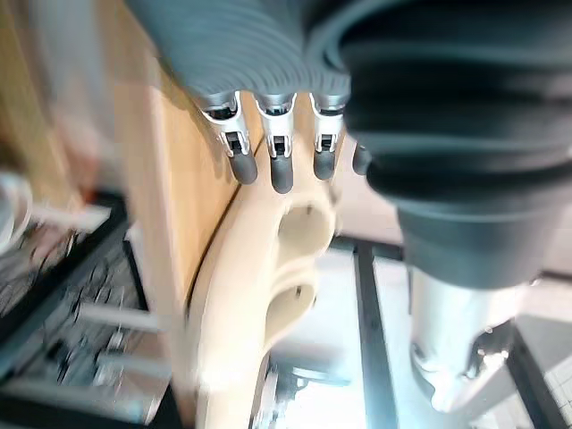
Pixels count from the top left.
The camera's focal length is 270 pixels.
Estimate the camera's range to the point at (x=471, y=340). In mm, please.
The point at (x=471, y=340) has a depth from the camera of 69 millimetres.
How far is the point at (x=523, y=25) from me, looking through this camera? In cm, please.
The range from the camera to the point at (x=523, y=25) is 3.5 centimetres.
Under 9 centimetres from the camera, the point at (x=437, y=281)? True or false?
true
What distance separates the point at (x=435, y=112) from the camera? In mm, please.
Seen from the camera, the point at (x=435, y=112) lies at a depth of 47 millimetres.
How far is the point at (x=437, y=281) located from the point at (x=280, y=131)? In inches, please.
The actual distance between the point at (x=437, y=281) and the point at (x=280, y=131) is close to 3.3 inches.
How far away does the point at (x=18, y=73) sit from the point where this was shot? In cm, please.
Relative to the camera, the point at (x=18, y=73) sits at a depth of 26.0 centimetres.
